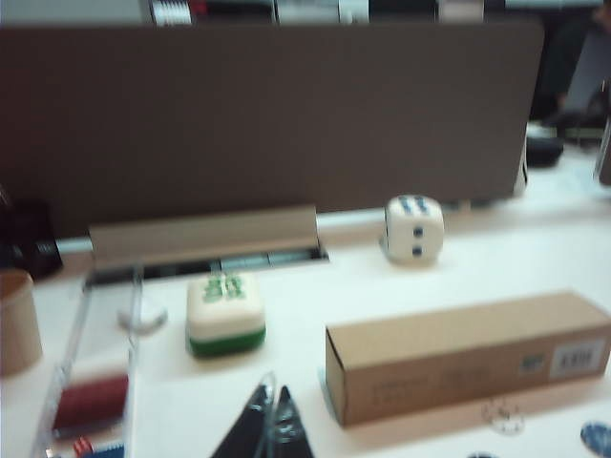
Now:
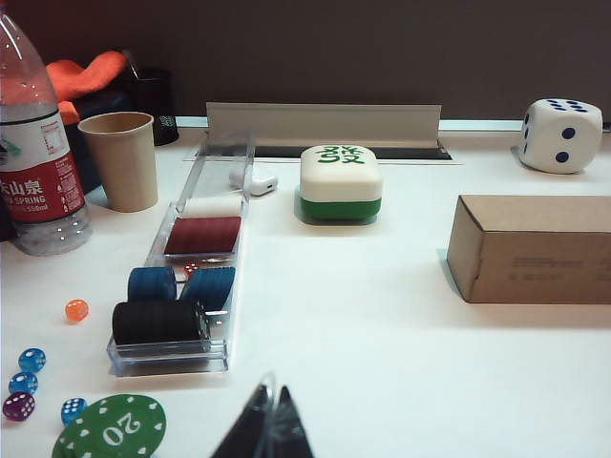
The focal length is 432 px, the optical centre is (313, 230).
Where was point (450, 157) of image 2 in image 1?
[327, 256]
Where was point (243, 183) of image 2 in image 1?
[131, 323]
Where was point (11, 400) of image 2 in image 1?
out of view
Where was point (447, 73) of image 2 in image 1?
[317, 180]
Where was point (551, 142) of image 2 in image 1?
[406, 241]
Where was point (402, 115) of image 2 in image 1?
[282, 220]
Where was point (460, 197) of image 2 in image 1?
[327, 329]
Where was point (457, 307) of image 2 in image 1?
[335, 438]
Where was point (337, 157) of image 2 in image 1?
[221, 293]
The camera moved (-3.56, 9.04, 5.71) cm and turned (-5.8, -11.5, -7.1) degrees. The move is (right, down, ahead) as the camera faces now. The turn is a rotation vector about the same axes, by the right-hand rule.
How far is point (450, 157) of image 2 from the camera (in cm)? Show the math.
Same point in image 1: (327, 256)
Lens distortion: small
Without the rotation = (327, 256) rotated by (5.8, 11.5, 7.1) degrees = (415, 219)
Disparity in y = 219 - 157 = 62 px
Pixels from centre = 219 - 230 = -11 px
Depth = (focal length · move down - pixels from centre · move ahead) / disparity = (432 · 9.04 - (-11) · 5.71) / 62 = (3905.28 - (-62.81)) / 62 = 3968.09 / 62 = 64.0 cm
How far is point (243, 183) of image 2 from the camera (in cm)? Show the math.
Same point in image 1: (131, 323)
Lens distortion: small
Without the rotation = (131, 323) rotated by (5.8, 11.5, 7.1) degrees = (221, 258)
Disparity in y = 258 - 183 = 75 px
Pixels from centre = 258 - 230 = 28 px
Depth = (focal length · move down - pixels from centre · move ahead) / disparity = (432 · 9.04 - 28 · 5.71) / 75 = (3905.28 - 159.88) / 75 = 3745.4 / 75 = 49.9 cm
